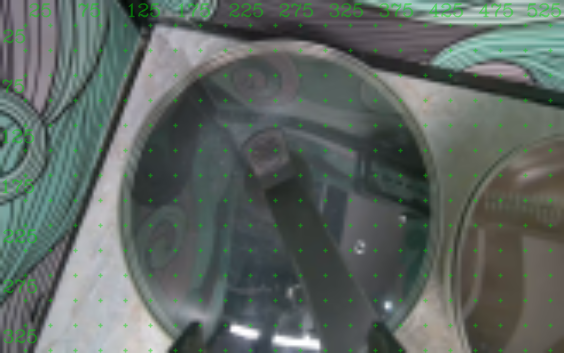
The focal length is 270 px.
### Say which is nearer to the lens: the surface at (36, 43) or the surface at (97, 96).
the surface at (36, 43)

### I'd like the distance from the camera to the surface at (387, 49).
approximately 41 centimeters

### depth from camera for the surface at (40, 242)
approximately 35 centimeters

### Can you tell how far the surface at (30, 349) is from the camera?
approximately 33 centimeters

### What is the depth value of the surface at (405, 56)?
approximately 41 centimeters

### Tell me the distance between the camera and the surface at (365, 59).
approximately 41 centimeters

